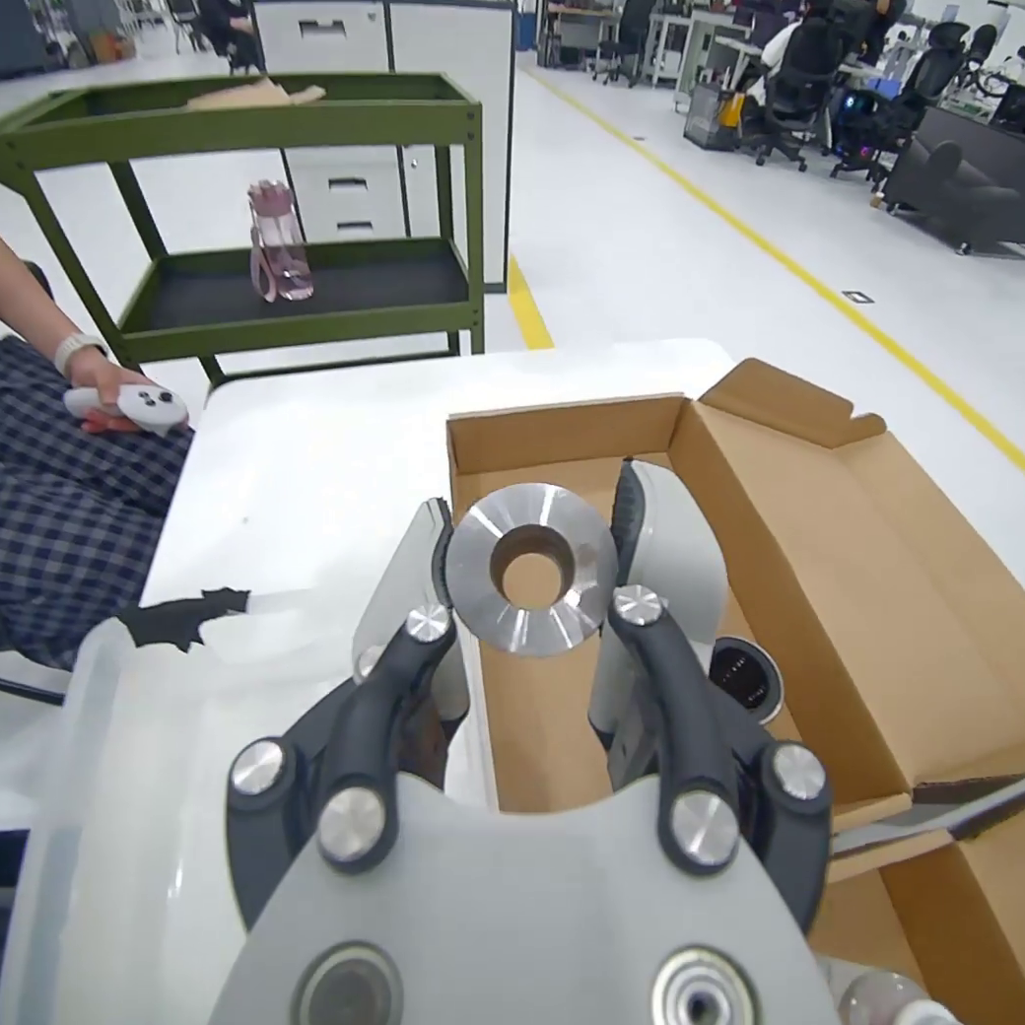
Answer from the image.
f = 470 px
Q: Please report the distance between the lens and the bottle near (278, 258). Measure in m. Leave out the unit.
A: 0.953
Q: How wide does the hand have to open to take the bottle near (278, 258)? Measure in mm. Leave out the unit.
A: 99
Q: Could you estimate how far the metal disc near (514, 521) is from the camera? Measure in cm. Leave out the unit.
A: 10.7
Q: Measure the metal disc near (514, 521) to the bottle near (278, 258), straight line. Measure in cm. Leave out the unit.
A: 112.7
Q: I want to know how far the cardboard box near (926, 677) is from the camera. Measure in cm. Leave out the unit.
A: 28.7
